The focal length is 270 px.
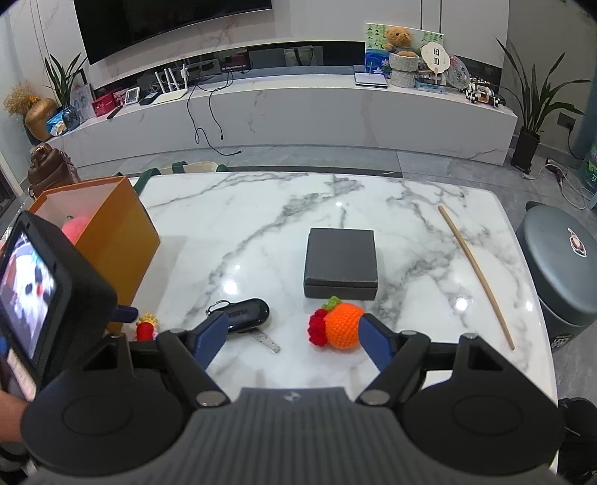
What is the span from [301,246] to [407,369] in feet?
0.920

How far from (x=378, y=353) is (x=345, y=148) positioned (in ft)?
4.297

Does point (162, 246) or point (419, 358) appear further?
point (162, 246)

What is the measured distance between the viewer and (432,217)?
361mm

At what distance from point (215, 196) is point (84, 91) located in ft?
6.421

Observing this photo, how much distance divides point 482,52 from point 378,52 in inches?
23.23

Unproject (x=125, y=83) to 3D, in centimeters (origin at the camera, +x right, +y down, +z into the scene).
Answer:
(-112.4, -112.4, 137.1)

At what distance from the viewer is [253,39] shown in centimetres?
113.4

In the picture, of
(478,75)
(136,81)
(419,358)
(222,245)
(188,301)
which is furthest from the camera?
(136,81)

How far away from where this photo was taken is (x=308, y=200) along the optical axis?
15.87 inches

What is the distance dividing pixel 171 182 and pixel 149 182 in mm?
59

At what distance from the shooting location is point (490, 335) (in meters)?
0.239

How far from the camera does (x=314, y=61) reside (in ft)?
4.111

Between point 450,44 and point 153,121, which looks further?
point 153,121

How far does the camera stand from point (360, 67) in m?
1.257

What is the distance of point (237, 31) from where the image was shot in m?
1.098

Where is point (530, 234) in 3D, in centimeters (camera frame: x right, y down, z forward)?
(39.1, -2.8, 33.7)

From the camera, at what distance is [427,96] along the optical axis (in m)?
1.005

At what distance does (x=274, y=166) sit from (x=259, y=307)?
1.042m

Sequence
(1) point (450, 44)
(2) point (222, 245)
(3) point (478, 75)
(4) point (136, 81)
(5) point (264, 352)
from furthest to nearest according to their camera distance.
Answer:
(4) point (136, 81)
(3) point (478, 75)
(1) point (450, 44)
(2) point (222, 245)
(5) point (264, 352)

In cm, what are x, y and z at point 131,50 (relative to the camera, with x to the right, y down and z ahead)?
(-98.4, -122.4, 115.4)

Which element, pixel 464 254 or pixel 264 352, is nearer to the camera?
pixel 264 352

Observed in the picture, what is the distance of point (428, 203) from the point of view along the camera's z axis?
379 millimetres
